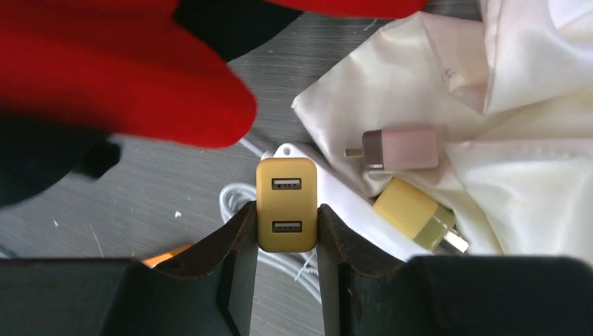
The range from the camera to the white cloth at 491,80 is 0.12m.
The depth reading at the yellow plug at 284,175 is 0.12m.
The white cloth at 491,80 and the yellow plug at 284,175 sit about 0.09m from each other.
